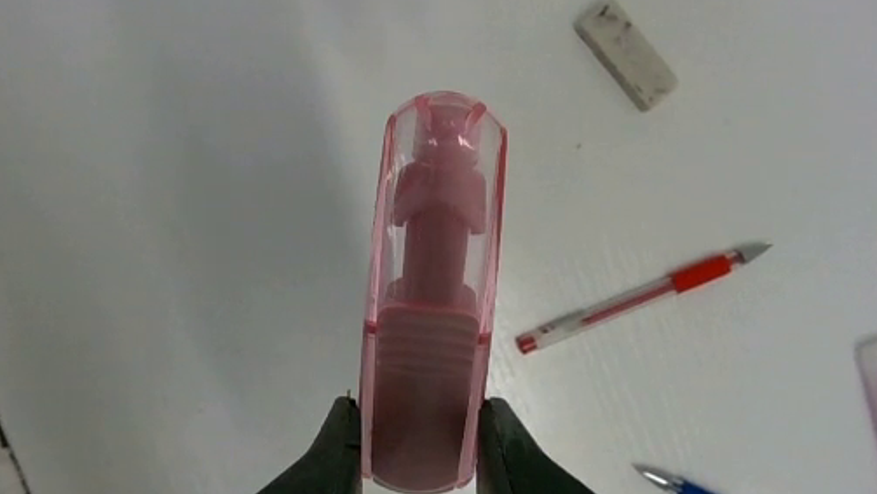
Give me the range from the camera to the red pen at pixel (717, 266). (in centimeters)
34.2 centimeters
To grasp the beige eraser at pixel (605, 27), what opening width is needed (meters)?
0.024 meters
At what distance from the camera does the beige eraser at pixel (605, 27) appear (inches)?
13.0 inches
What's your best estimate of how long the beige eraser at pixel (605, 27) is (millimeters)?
56 millimeters
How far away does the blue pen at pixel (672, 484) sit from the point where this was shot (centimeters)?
35.1 centimeters
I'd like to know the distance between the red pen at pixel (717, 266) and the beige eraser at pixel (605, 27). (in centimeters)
12.9 centimeters
